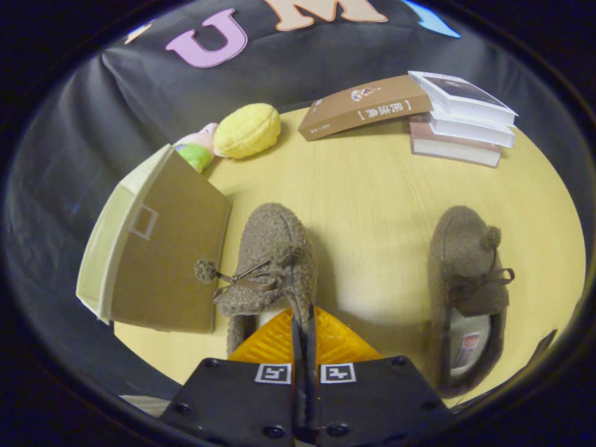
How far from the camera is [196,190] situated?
0.900 feet

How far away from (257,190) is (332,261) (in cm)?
20.4

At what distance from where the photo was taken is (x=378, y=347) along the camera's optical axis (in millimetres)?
174

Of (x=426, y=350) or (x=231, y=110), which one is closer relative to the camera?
(x=426, y=350)

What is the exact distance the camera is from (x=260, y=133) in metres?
0.36

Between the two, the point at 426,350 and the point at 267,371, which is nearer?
the point at 267,371

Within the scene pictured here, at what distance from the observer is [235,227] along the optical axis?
0.33 metres

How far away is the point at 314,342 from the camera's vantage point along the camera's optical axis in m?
0.09

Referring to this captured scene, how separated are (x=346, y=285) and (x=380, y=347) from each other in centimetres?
9.8

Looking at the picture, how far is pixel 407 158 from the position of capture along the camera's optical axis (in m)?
0.28

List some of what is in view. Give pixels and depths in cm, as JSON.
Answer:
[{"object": "light wood counter", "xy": [376, 205], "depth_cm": 26.2}, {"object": "yellow plush toy", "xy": [248, 130], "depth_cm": 35.4}, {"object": "small pink-and-green toy", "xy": [196, 149], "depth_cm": 41.9}, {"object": "storage box", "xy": [165, 254], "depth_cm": 20.1}, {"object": "brown book", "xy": [364, 107], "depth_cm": 27.8}]

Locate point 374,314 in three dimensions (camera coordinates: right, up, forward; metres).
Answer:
(0.086, -0.117, 0.196)

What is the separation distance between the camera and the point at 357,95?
0.32m

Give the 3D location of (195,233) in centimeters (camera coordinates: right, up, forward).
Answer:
(-14.4, -1.5, 26.0)

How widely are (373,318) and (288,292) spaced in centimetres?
13.1

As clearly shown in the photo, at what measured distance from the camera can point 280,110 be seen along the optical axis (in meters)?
0.61

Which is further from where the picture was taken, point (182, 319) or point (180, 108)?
point (180, 108)

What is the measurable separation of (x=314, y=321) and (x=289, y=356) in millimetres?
37
